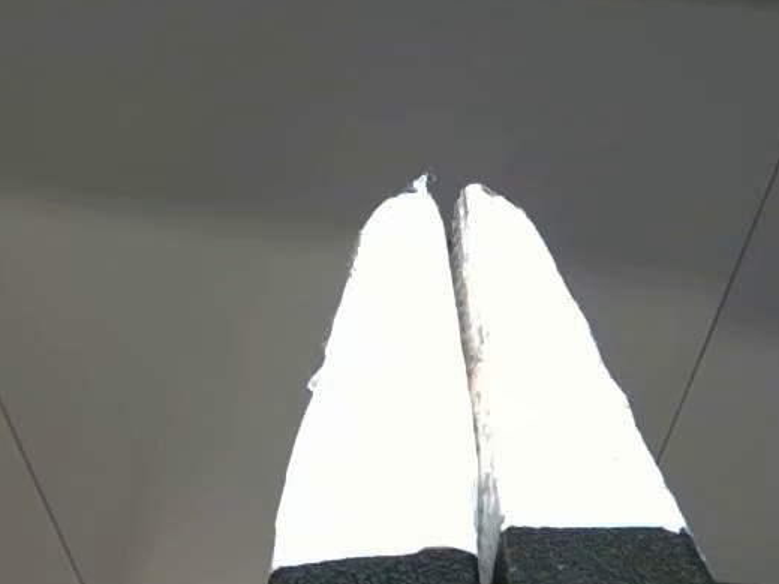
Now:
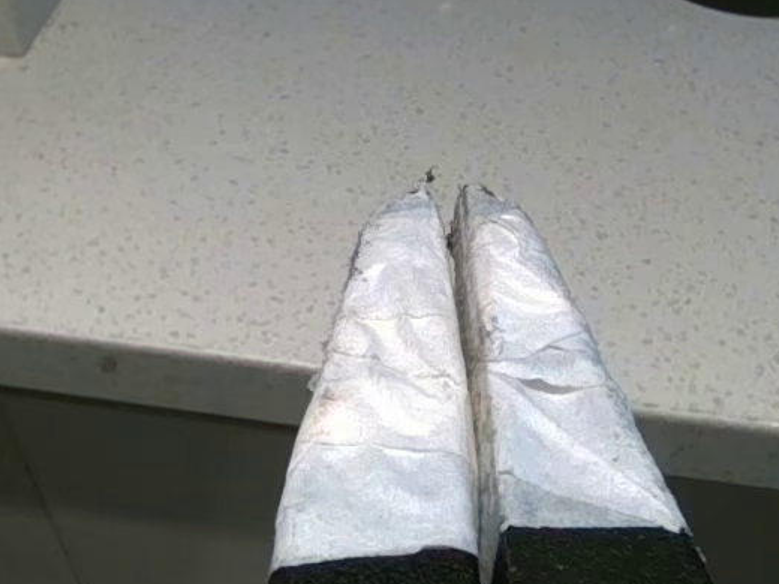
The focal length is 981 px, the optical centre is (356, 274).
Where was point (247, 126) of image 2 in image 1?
out of view
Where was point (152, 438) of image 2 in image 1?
out of view
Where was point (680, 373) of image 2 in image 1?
out of view
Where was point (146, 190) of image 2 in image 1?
out of view
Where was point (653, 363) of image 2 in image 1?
out of view
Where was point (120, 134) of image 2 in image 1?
out of view
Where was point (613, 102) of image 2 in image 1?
out of view
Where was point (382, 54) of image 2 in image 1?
out of view
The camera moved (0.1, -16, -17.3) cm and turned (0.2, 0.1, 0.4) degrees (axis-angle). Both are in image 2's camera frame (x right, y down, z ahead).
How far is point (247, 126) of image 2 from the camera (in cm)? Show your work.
Same point in image 1: out of view, so can't triangulate
Estimated depth: about 47.4 cm
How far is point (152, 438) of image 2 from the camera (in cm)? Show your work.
Same point in image 1: out of view, so can't triangulate
Estimated depth: about 46.1 cm
